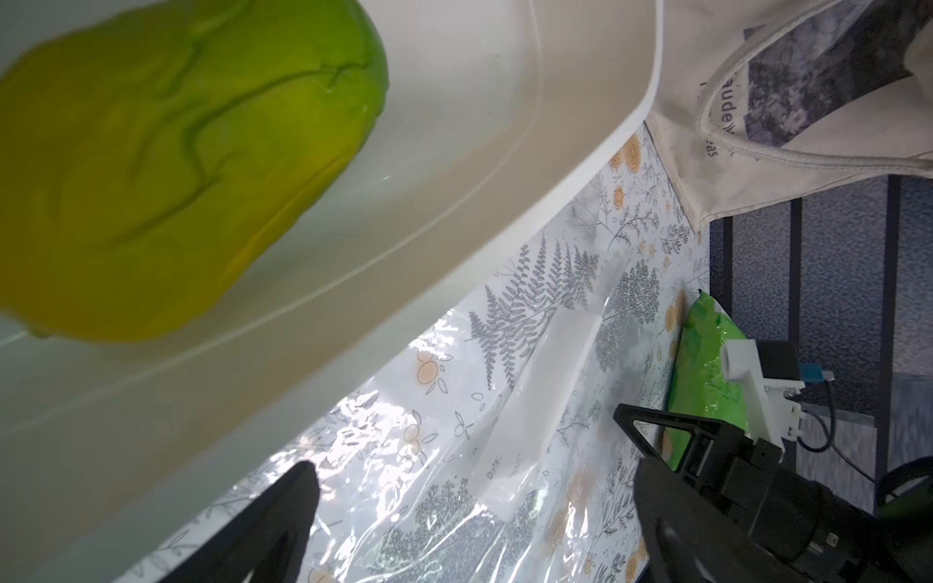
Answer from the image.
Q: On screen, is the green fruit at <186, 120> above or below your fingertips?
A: above
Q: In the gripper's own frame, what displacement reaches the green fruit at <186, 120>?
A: left 5.8 cm, up 8.7 cm, forward 1.2 cm
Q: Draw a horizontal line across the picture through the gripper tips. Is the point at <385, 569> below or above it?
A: below
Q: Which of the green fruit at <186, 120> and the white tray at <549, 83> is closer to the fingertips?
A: green fruit
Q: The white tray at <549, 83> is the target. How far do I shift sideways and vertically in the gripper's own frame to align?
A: right 4.8 cm, up 10.3 cm
